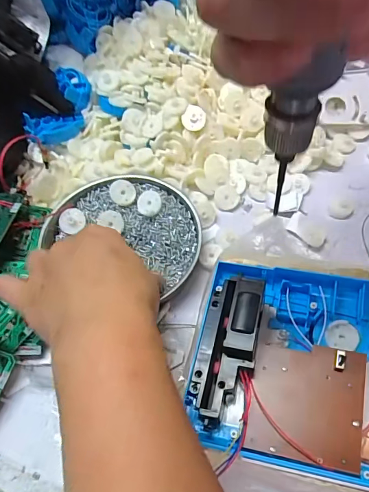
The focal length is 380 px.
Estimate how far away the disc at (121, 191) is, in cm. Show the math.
Endpoints: (109, 192), (136, 192)
Actual span ≈ 2.5 cm
Apparent span = 136 − 109 = 27 px
Distance = focal length × actual span / apparent span = 380 × 2.5 / 27 = 35.2 cm
